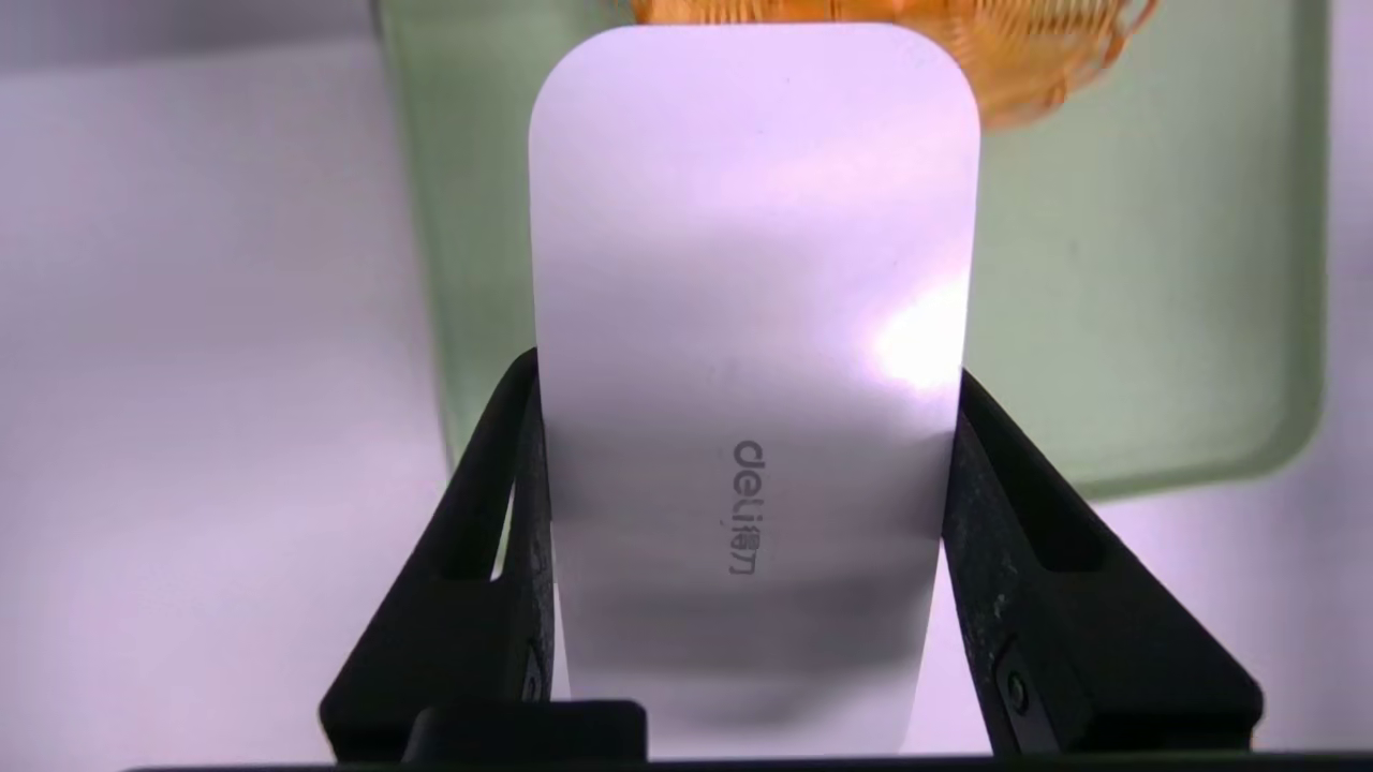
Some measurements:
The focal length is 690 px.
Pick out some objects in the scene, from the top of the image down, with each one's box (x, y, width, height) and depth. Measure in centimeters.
- orange woven basket: [631, 0, 526, 129]; 26.0 cm
- green tray: [380, 0, 948, 498]; 30.6 cm

